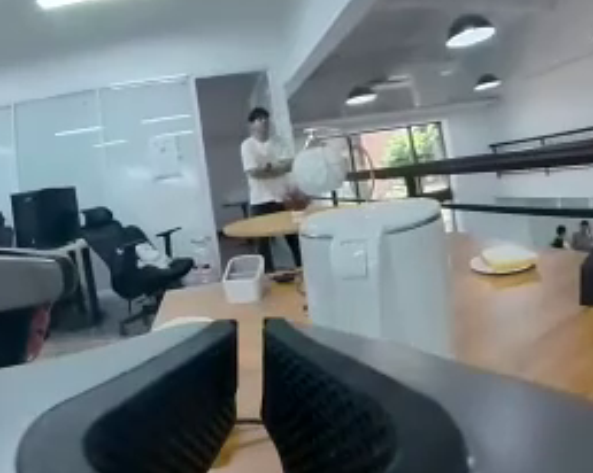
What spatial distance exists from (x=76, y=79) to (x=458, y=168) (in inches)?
160.98

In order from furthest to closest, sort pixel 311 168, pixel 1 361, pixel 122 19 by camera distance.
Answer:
pixel 122 19, pixel 311 168, pixel 1 361

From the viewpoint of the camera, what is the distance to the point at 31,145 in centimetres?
328.4

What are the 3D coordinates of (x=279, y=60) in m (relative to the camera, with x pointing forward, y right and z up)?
(3.979, -0.175, 2.196)

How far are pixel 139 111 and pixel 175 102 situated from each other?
465 millimetres

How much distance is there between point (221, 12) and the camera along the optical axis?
3.676 metres

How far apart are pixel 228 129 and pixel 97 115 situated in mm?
1729

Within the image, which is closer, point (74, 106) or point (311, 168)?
point (311, 168)

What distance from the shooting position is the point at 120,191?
372.7cm

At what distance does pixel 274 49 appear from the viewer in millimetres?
3940

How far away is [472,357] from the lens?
1.682 ft

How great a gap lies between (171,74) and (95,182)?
5.271ft

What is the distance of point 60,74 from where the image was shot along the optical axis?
3.244 m

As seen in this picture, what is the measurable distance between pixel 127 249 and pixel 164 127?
1853mm

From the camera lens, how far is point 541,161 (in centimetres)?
118.2

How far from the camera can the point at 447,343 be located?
31.7cm

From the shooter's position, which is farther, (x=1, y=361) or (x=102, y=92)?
(x=102, y=92)

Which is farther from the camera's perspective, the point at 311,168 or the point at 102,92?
the point at 102,92

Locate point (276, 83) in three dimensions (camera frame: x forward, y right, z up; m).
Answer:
(4.001, -0.211, 1.880)

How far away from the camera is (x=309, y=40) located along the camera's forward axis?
118.64 inches

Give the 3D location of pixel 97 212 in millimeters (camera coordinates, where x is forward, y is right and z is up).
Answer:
(2831, -1785, 157)

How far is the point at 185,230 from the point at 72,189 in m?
1.542

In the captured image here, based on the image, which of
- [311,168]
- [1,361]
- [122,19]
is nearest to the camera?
[1,361]
